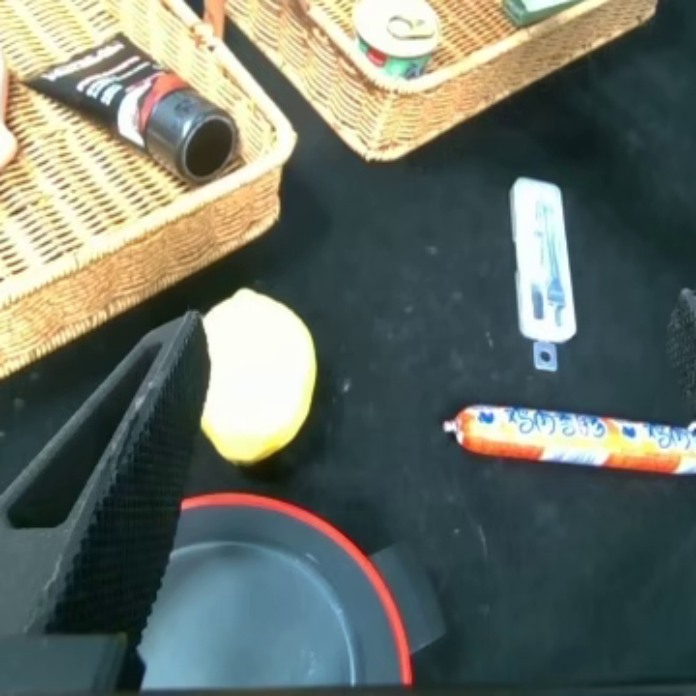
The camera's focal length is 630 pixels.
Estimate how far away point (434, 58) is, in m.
0.49
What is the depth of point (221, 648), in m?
0.29
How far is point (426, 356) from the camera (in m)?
0.38
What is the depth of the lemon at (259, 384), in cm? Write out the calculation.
Real span ~ 8.4 cm
Endpoints: (259, 292), (259, 463)
Apparent span = 463 - 292 = 171 px
Distance = focal length * real span / apparent span = 630 * 8.4 / 171 = 30.9 cm
